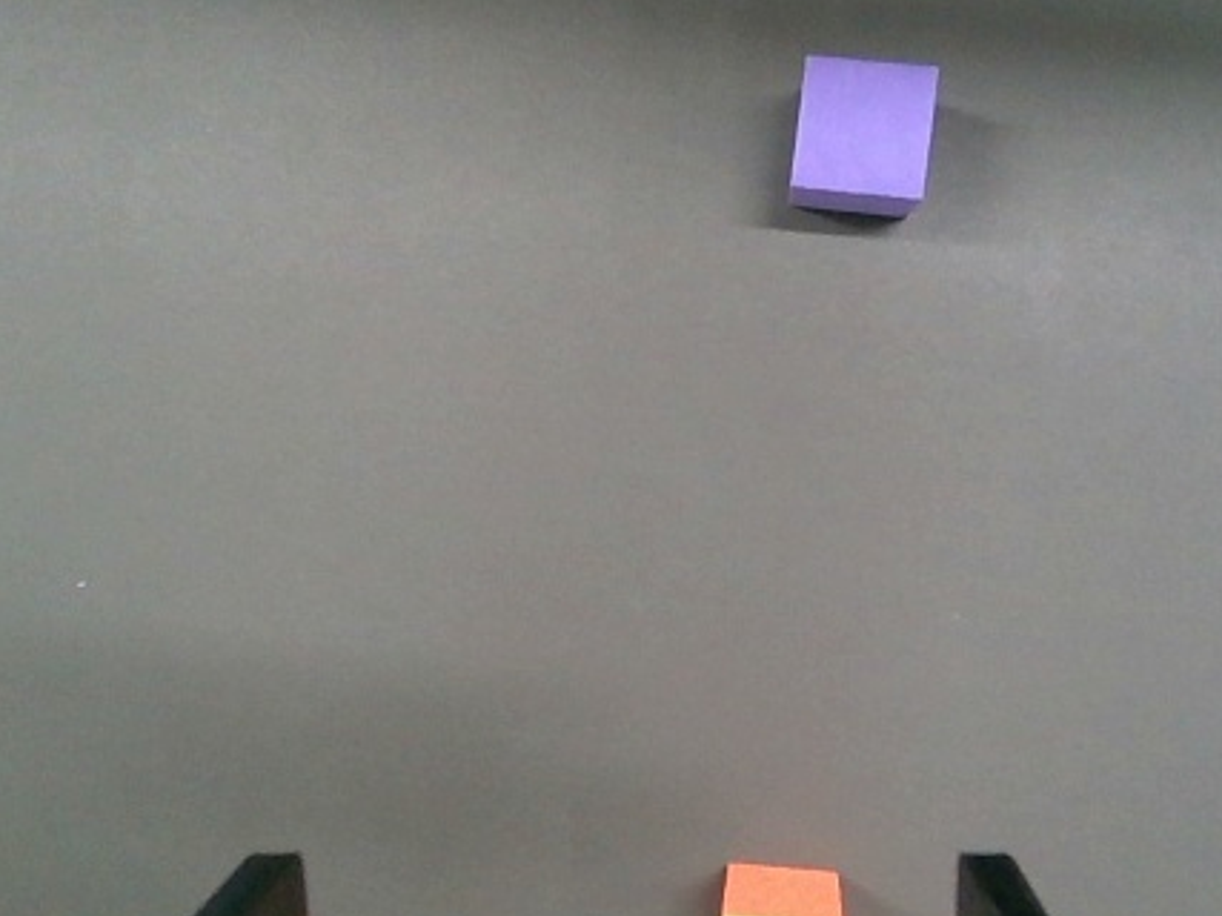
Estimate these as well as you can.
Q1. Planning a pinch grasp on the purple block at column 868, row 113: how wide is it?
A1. About 60 mm.

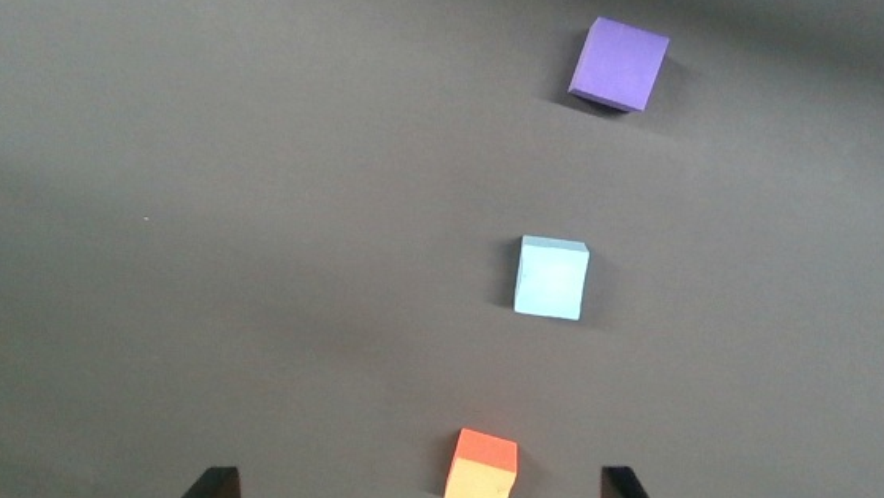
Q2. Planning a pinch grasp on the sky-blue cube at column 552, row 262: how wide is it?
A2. About 58 mm.

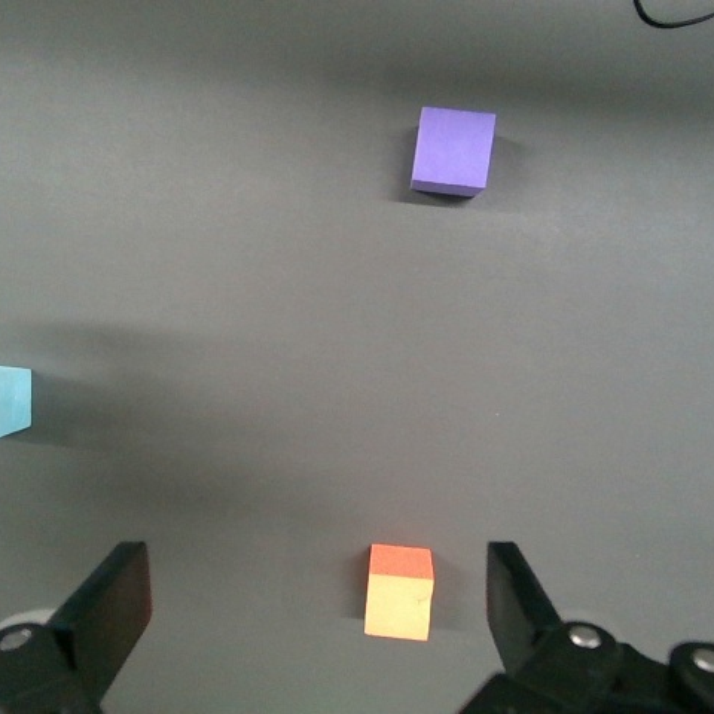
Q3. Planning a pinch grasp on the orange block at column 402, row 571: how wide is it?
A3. About 60 mm.

